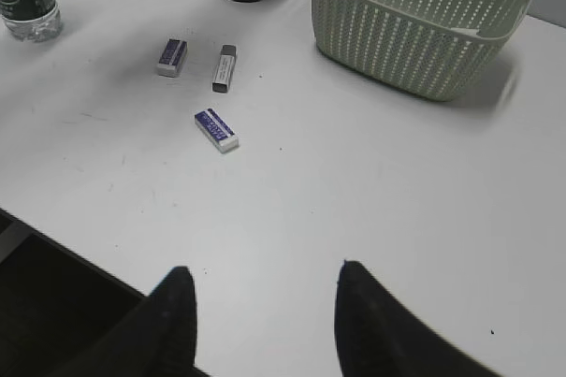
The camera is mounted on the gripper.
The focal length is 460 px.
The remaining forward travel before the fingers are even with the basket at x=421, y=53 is 35.5 centimeters.
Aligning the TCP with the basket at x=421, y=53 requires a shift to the right.
